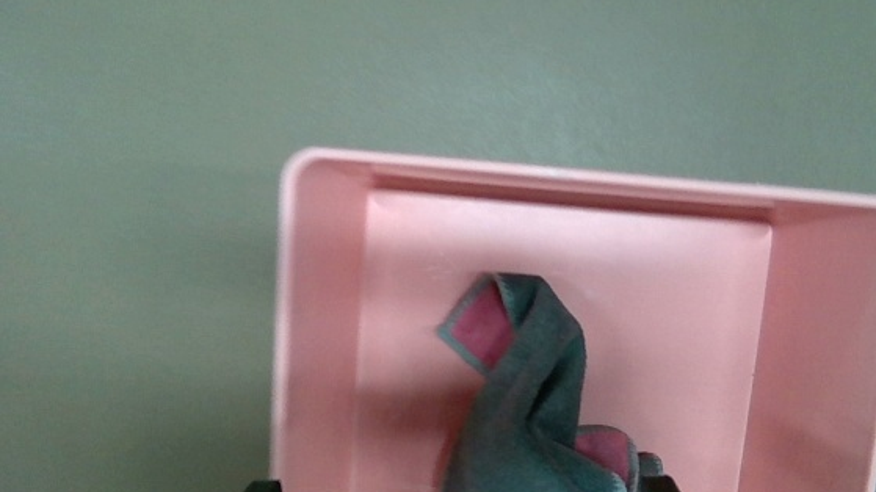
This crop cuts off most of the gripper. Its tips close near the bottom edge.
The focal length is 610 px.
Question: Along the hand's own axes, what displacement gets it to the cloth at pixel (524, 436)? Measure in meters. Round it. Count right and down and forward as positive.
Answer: (0.02, 0.04, 0.13)

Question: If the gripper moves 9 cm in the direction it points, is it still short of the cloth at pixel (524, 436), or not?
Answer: yes

